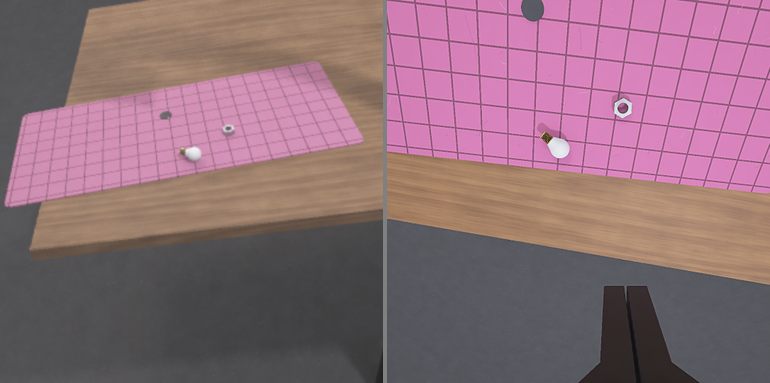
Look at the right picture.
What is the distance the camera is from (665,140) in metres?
0.365

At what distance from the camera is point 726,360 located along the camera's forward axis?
1852mm

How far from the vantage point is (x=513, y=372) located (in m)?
1.984

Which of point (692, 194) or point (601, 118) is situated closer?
point (601, 118)

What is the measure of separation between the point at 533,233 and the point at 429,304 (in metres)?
1.629

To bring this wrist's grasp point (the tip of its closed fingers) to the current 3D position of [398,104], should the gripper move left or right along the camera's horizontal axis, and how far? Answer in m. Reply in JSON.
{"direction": "left", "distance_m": 0.229}

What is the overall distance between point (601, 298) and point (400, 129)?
1.493 metres

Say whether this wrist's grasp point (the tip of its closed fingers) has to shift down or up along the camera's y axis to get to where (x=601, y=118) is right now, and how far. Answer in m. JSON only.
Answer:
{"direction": "up", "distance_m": 0.128}

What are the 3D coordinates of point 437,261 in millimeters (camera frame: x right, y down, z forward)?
(-737, 365, 1599)

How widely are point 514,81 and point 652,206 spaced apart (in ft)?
0.765

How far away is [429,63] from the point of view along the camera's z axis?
0.338 metres

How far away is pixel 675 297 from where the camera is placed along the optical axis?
1.642 m

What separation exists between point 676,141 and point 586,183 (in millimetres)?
124

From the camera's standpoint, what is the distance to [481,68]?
338 millimetres

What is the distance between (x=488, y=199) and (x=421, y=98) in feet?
0.479

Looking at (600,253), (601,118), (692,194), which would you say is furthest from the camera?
(600,253)

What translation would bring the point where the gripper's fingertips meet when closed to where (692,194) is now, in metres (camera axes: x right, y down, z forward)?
(0.134, -0.038, 0.287)

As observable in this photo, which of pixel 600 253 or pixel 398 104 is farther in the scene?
pixel 600 253

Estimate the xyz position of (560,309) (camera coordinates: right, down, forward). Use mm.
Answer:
(-100, 662, 1714)

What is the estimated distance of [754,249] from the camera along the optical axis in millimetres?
432

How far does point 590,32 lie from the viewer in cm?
31.8

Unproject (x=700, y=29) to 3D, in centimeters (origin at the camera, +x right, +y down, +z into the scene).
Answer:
(12.6, -16.7, 31.2)

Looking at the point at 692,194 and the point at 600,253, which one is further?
the point at 600,253

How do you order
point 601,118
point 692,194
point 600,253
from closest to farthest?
1. point 601,118
2. point 692,194
3. point 600,253

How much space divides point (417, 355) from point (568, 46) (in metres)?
2.254

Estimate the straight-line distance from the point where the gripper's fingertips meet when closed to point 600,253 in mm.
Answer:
339

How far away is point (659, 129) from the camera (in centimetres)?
35.9
